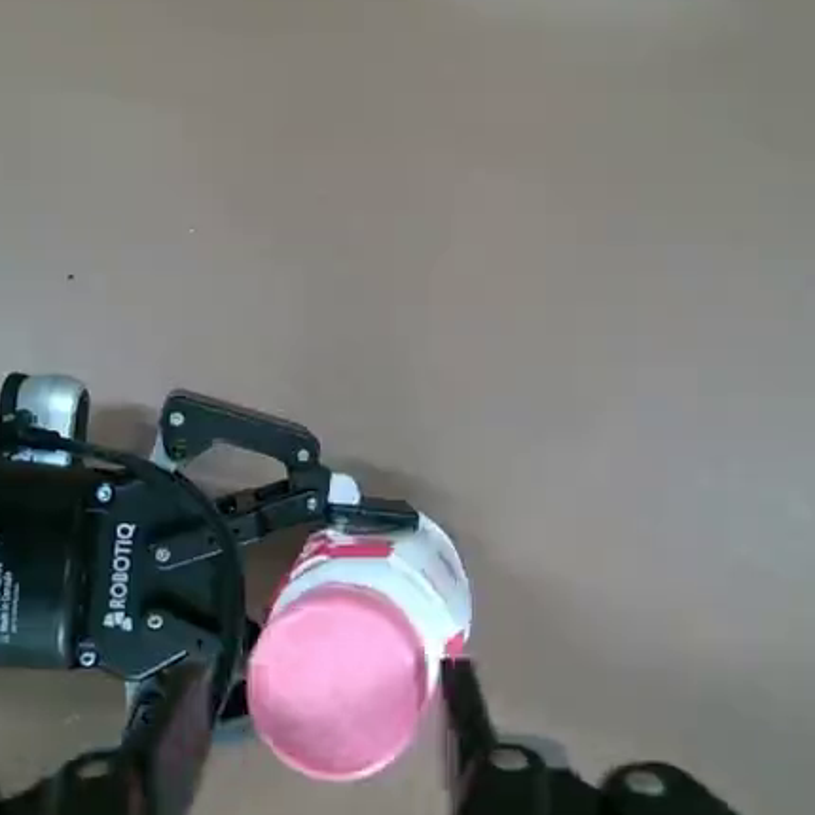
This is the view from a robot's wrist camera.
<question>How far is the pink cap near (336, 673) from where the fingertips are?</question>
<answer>0.011 m</answer>
